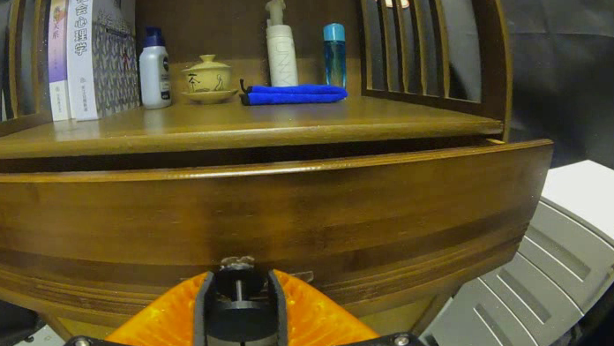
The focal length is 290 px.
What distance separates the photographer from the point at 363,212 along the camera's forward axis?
0.16 metres

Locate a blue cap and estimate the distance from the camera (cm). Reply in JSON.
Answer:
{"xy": [153, 38], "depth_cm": 31.9}

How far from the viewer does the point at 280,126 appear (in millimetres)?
203

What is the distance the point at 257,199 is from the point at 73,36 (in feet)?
1.07

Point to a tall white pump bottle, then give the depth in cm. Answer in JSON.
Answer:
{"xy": [281, 48], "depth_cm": 41.2}

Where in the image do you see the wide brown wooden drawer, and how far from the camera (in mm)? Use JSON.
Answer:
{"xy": [232, 225], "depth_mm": 139}

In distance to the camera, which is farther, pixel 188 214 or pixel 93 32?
pixel 93 32

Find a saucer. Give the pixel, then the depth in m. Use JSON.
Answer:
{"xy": [210, 98], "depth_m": 0.382}

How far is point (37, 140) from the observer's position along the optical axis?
165 mm

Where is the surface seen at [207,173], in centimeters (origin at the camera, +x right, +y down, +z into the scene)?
(-4.6, 0.0, 12.8)

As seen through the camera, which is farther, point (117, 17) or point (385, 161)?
point (117, 17)

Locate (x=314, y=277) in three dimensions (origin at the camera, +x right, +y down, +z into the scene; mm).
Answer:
(7, 72, 164)

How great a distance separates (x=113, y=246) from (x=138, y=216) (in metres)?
0.03

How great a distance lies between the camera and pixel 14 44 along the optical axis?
168 millimetres

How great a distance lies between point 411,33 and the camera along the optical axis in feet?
1.20

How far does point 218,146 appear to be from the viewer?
0.609 ft

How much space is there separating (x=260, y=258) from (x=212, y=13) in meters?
0.50

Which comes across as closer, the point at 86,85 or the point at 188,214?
the point at 188,214

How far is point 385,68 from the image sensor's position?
0.45m

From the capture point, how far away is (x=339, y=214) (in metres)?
0.15

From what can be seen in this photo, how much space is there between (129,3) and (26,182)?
413 millimetres

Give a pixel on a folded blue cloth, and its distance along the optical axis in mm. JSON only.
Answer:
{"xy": [294, 93], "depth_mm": 367}

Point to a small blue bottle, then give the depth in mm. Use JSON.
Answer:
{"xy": [334, 53], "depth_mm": 424}
